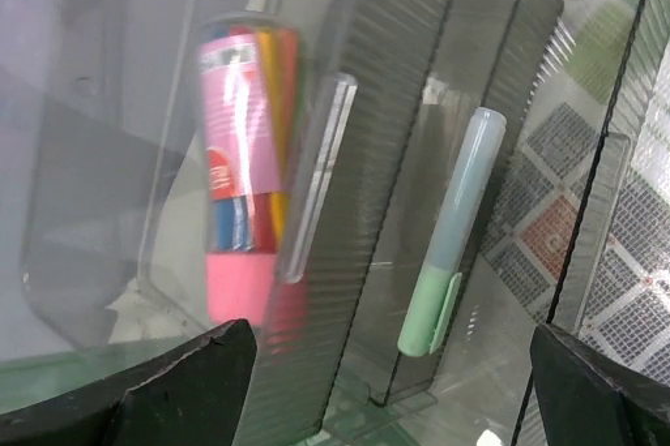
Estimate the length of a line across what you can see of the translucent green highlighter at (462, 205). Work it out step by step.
True span ≈ 12.8 cm
Opposite edges: (415, 356), (492, 111)
Span in pixels = sqrt((492 - 415)^2 + (356 - 111)^2) = 257 px
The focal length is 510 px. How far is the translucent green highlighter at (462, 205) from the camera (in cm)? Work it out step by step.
Distance = focal length * true span / span in pixels = 510 * 12.8 / 257 = 25.4 cm
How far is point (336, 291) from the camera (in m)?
0.205
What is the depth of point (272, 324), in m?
0.185
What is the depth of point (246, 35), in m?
0.193
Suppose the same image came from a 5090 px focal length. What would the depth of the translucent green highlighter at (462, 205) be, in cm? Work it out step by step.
Distance = focal length * true span / span in pixels = 5090 * 12.8 / 257 = 253.5 cm
